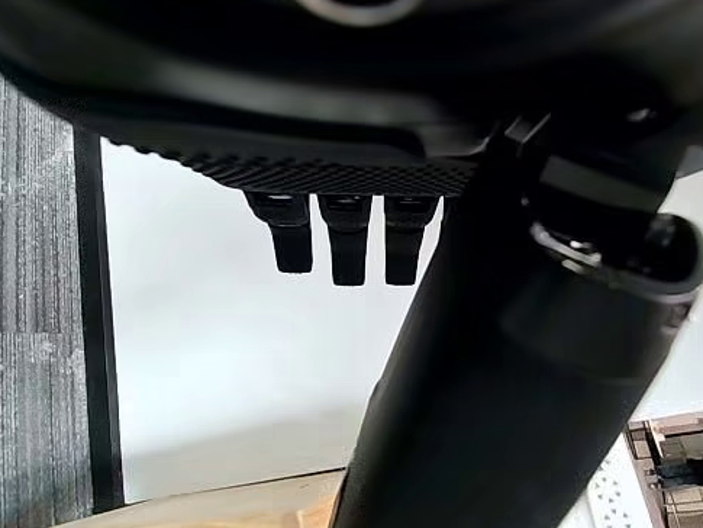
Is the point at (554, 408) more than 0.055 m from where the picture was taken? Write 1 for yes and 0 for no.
1
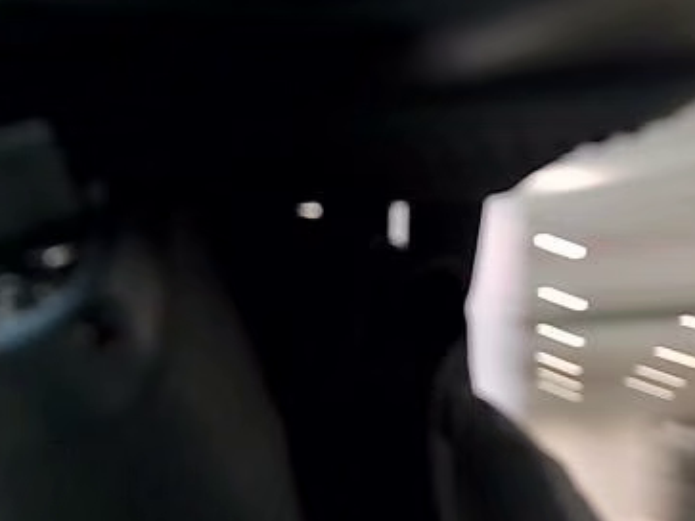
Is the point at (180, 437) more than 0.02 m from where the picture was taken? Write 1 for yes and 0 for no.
1
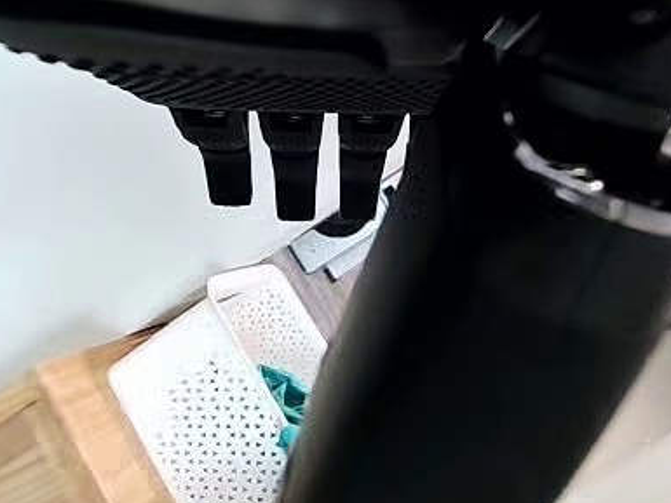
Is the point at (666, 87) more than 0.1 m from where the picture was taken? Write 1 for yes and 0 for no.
0
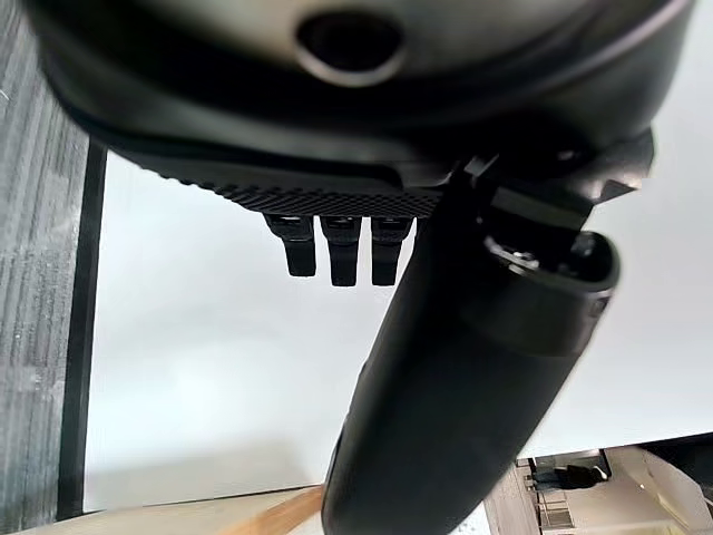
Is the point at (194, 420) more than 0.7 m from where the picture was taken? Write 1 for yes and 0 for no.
0
